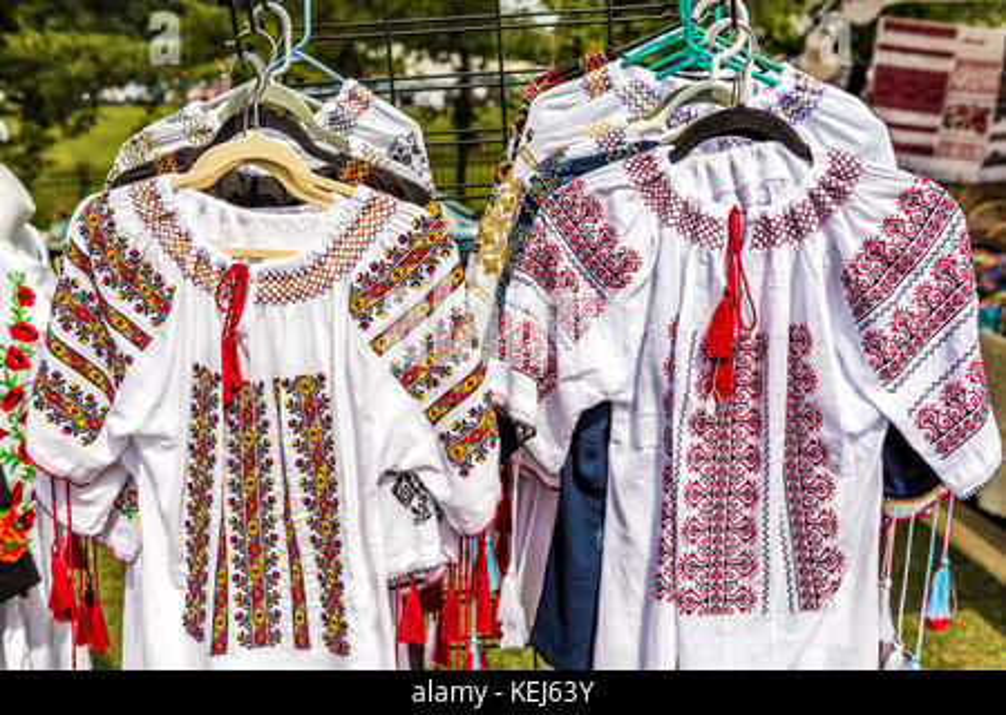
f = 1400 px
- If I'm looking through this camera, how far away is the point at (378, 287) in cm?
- 199 centimetres, roughly.
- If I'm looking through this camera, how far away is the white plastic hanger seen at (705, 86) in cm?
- 204 centimetres, roughly.
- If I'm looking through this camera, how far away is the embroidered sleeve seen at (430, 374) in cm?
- 201 centimetres, roughly.
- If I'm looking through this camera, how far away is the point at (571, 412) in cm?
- 201 centimetres, roughly.
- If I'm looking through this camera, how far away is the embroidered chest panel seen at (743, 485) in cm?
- 202 centimetres, roughly.
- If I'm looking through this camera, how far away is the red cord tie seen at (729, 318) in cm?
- 196 centimetres, roughly.
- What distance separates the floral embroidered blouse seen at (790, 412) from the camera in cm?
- The camera is 202 centimetres from the floral embroidered blouse seen at (790, 412).
